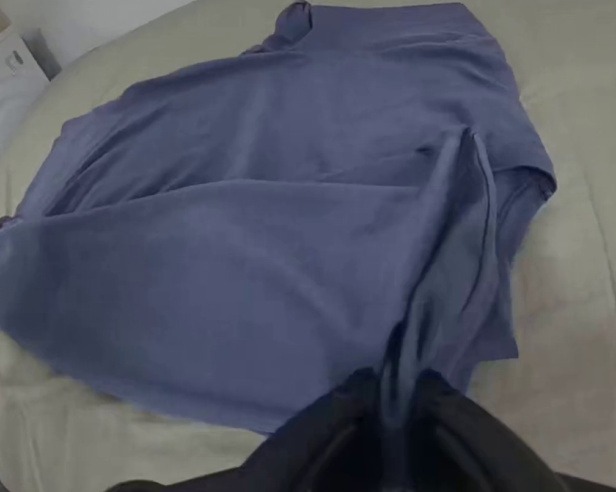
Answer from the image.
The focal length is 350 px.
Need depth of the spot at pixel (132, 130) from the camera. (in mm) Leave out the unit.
336
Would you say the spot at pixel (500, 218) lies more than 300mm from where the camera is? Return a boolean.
False
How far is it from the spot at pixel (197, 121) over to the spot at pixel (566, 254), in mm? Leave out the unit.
299
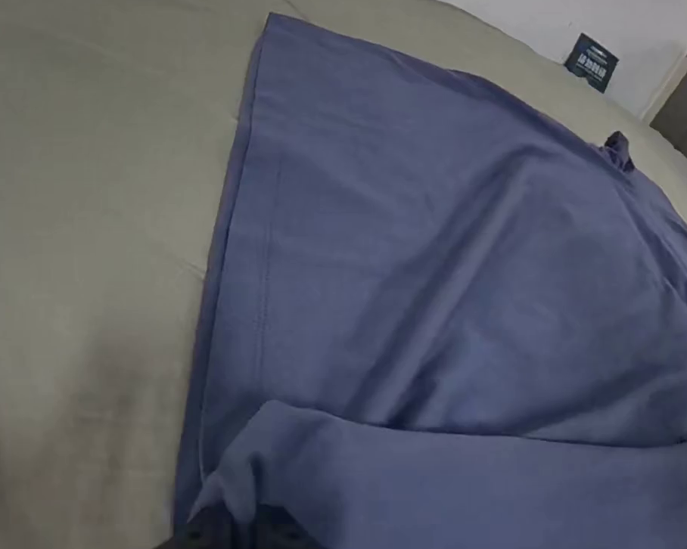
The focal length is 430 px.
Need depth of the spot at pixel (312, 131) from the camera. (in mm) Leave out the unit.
264
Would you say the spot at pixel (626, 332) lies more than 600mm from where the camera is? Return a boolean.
False
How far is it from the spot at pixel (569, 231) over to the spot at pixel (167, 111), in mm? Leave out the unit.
287
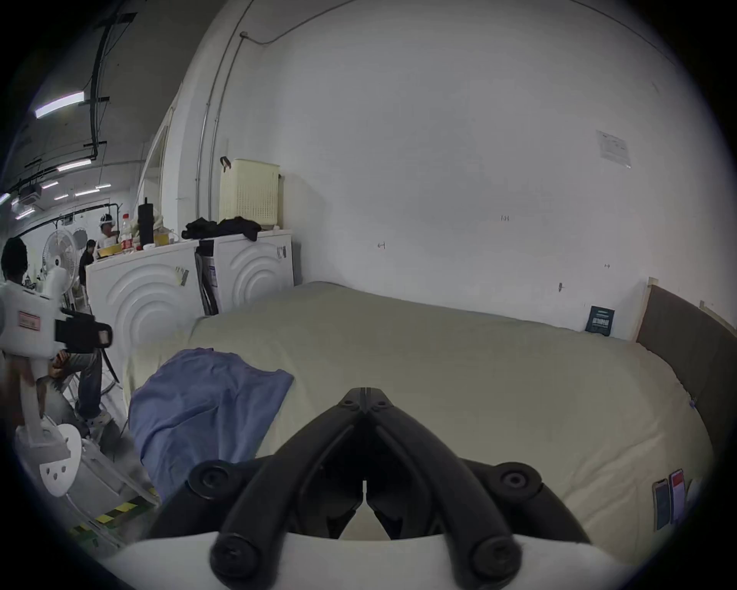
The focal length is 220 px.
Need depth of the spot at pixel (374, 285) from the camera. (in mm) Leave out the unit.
1279
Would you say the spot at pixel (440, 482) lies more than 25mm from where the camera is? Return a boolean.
True
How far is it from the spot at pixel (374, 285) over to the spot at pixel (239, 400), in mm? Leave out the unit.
989
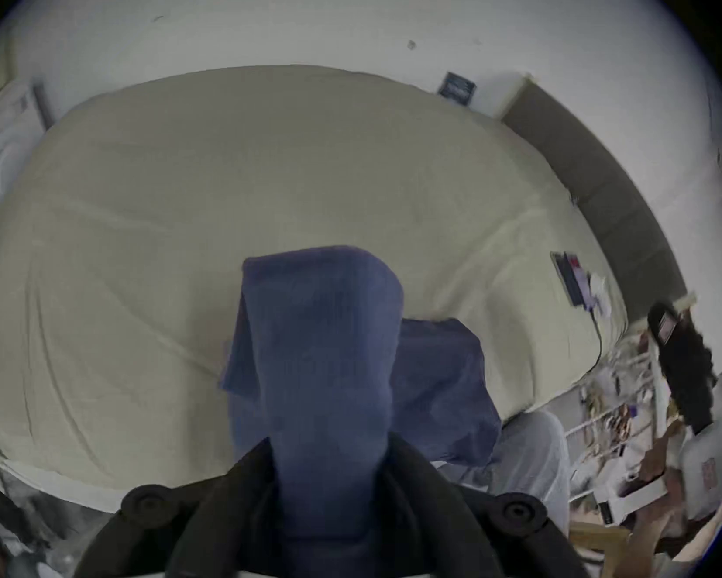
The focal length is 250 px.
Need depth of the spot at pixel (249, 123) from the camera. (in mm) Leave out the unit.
377
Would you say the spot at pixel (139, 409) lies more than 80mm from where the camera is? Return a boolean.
True
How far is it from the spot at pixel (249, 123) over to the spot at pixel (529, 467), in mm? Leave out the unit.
753
